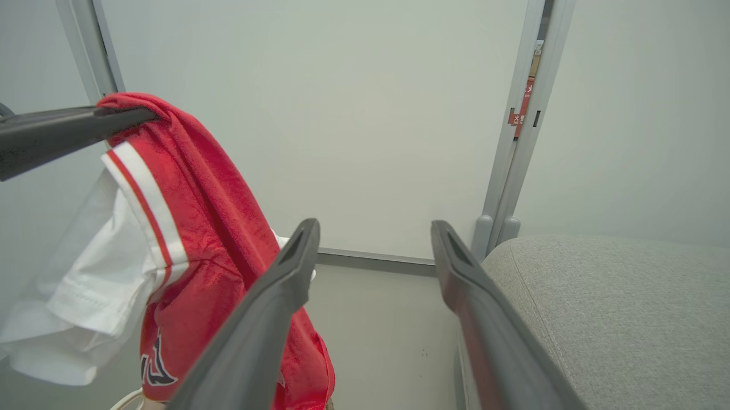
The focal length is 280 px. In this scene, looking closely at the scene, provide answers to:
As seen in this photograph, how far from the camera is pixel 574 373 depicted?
250 mm

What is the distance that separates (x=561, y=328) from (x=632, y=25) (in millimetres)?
598

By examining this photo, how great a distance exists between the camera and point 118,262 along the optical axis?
0.491 feet

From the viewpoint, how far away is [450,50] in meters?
0.574

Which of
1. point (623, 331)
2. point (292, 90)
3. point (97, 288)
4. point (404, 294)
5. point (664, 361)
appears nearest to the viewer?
point (97, 288)

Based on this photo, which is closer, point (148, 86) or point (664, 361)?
point (664, 361)

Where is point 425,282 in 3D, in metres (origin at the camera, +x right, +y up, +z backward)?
(0.180, -0.232, -0.821)

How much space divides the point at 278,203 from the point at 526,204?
0.659 m

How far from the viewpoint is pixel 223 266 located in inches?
6.88

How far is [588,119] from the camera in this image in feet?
1.913

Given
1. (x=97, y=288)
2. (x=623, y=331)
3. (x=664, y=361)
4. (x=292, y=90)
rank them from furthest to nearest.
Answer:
(x=292, y=90)
(x=623, y=331)
(x=664, y=361)
(x=97, y=288)

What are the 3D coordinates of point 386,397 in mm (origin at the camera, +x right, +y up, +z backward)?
(43, -376, -536)

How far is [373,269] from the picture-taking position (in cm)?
87.5

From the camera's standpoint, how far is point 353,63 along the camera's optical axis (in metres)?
0.612

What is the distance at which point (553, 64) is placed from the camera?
0.555 metres

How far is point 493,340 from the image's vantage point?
2.49 inches

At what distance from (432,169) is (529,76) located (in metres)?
0.282

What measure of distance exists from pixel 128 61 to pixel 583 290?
3.413ft

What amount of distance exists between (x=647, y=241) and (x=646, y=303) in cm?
19.1

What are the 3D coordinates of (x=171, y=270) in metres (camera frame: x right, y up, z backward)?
(-0.113, -0.039, -0.161)

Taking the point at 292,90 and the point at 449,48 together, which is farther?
the point at 292,90

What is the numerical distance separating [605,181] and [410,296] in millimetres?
548

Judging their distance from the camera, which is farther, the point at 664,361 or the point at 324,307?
the point at 324,307
